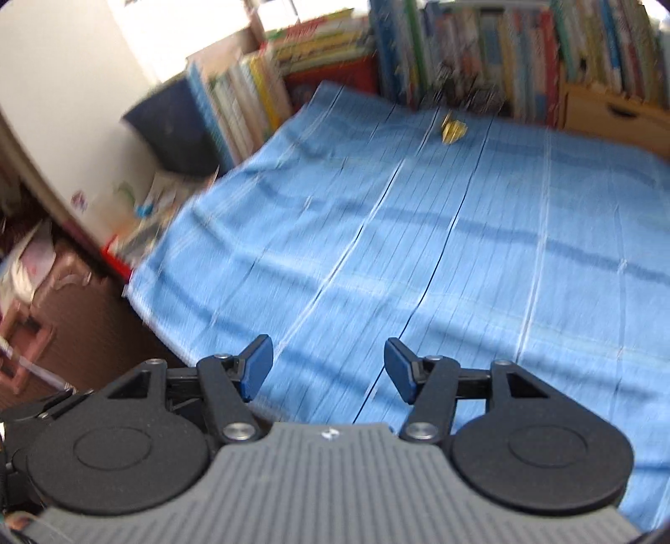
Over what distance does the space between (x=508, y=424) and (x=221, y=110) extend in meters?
0.604

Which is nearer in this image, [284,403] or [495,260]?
[284,403]

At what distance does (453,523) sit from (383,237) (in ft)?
1.145

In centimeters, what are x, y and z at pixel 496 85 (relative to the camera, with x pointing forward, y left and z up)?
(47.0, -32.0, 35.8)

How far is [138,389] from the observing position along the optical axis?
7.3cm

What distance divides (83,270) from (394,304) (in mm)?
605

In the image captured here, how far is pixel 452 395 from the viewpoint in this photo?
7.1 centimetres

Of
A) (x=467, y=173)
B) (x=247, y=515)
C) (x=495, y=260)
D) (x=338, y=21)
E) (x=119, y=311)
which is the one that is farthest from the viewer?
(x=119, y=311)

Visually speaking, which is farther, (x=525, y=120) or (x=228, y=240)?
(x=525, y=120)

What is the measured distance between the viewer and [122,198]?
1.771 feet

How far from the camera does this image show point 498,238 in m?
0.316

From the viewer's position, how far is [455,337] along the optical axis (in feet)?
0.853

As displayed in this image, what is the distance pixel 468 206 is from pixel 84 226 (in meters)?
0.700

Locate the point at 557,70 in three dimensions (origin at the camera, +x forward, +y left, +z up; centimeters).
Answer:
(35.1, -38.9, 34.4)

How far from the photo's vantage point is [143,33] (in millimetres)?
461

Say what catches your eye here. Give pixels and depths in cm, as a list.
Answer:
- books (481, 50): 42.8 cm

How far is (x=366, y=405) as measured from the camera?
249 millimetres

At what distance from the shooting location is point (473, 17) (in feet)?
1.242
